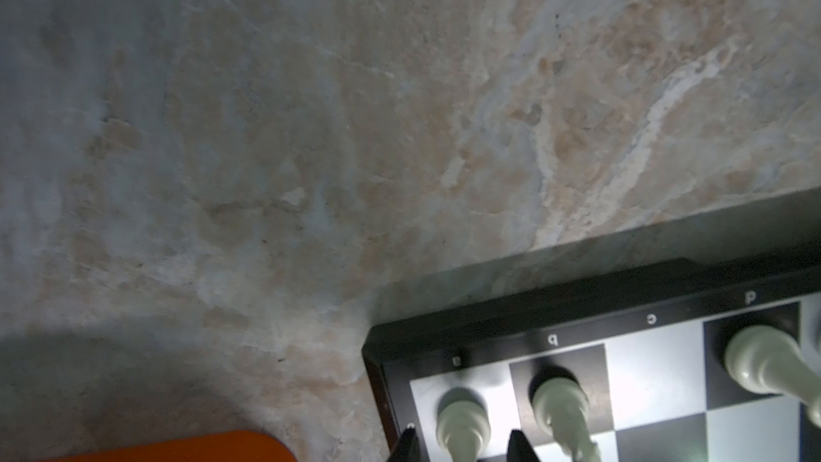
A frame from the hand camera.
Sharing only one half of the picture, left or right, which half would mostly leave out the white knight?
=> left
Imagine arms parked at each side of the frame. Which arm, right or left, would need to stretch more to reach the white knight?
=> left
